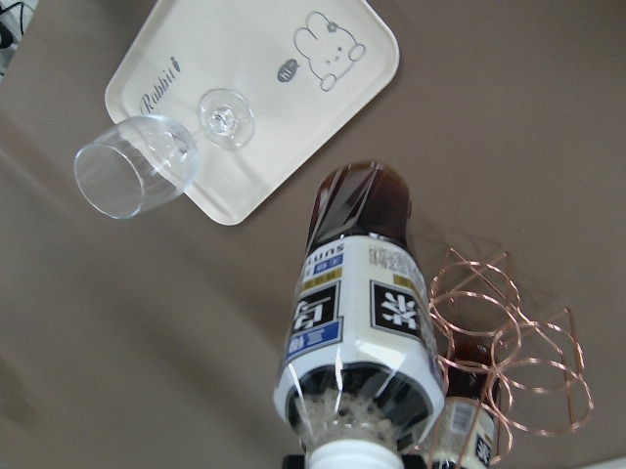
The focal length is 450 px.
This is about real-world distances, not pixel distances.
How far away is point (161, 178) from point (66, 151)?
33.6 cm

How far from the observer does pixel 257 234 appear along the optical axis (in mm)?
581

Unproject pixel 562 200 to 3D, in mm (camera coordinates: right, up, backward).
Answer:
(247, 32, -450)

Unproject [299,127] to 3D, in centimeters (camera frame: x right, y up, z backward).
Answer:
(-1.6, 11.6, -49.4)

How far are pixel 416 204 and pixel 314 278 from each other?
1.007 ft

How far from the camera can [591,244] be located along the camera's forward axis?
46.1 centimetres

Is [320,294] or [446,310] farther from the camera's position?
[446,310]

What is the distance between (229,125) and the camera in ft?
1.704

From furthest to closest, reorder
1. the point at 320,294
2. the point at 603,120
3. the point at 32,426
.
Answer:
the point at 32,426
the point at 603,120
the point at 320,294

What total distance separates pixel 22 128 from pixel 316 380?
629 millimetres

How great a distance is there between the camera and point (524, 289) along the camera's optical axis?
0.506 m

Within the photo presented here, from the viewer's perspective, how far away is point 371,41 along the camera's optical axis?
432 millimetres

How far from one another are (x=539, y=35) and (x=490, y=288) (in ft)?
0.877

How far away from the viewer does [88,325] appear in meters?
0.776

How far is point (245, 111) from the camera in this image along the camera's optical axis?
1.659 ft

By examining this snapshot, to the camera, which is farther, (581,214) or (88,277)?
(88,277)

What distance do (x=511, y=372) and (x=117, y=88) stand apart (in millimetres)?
592

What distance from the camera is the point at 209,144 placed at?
53.8 centimetres

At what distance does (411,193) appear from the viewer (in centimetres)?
49.4

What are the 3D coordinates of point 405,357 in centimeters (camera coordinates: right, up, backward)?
(3.5, -4.7, -17.3)

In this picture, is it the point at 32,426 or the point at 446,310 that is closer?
the point at 446,310

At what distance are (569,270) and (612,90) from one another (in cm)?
18.6

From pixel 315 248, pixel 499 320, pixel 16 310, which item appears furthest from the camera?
pixel 16 310
